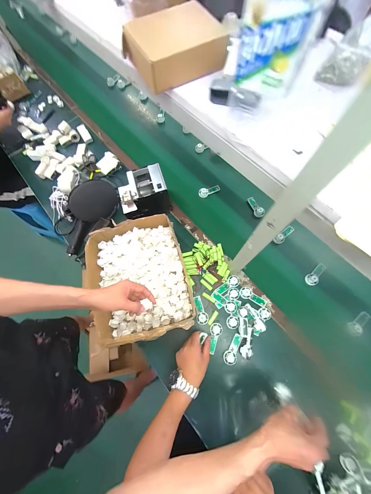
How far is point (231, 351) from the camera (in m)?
0.612
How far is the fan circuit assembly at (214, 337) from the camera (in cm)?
62.7
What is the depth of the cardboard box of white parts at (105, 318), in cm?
64.5
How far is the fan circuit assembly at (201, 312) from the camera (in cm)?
65.2
